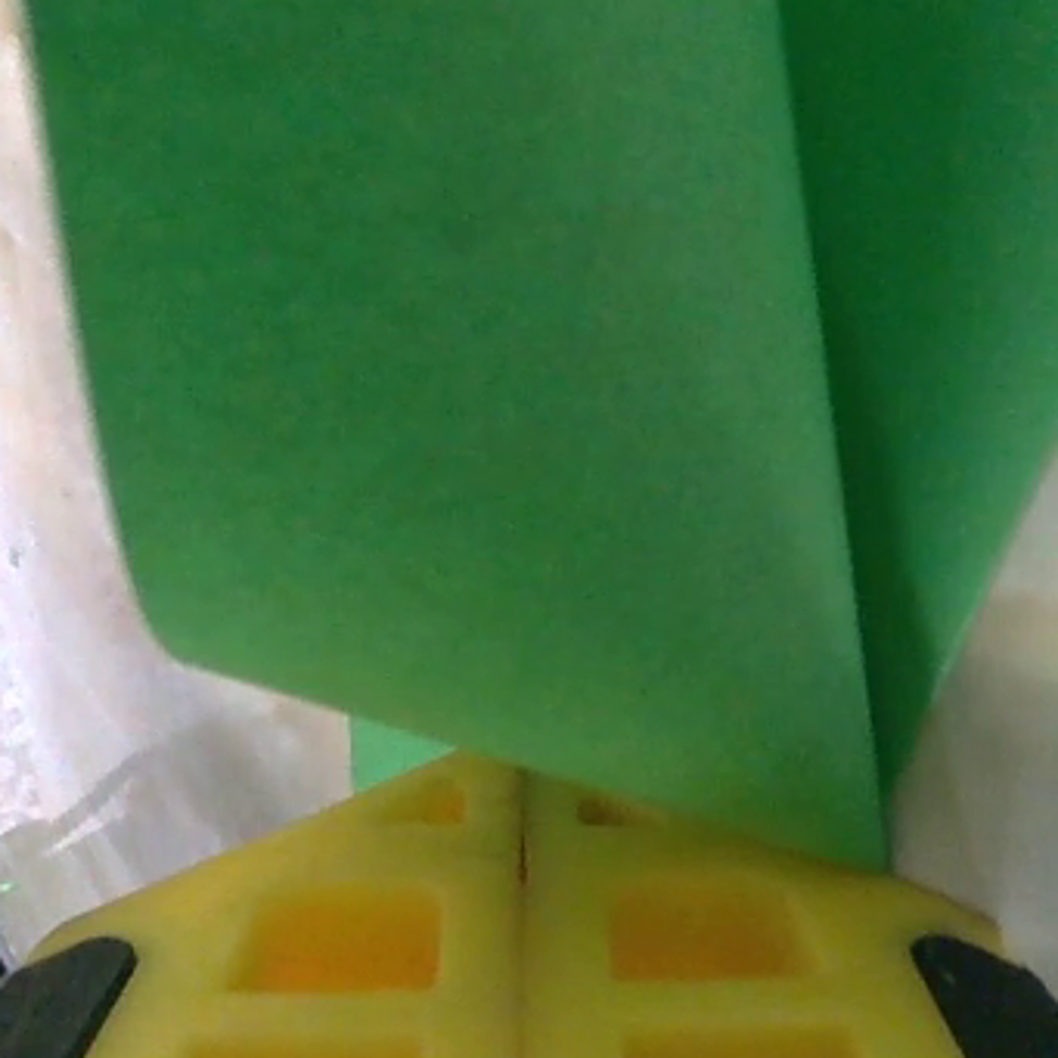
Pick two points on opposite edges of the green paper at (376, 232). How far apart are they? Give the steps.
Physical size ≈ 3.5 cm
Edges: (73, 274), (795, 174)
Apparent size = √((795 − 73)² + (274 − 174)²) = 729 px
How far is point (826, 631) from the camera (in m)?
0.07
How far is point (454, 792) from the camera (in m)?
0.08
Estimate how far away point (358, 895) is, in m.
0.07
